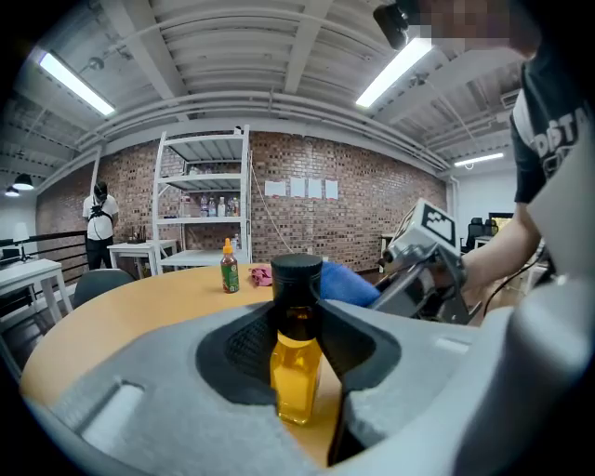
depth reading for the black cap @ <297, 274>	0.08 meters.
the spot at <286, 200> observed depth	2.00 meters.
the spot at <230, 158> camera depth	1.71 meters.
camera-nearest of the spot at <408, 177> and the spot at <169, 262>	The spot at <169, 262>.
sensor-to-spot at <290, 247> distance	2.08 meters.
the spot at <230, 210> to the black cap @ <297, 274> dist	1.56 meters.
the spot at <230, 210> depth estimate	1.43 meters.
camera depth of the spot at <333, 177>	2.17 meters.
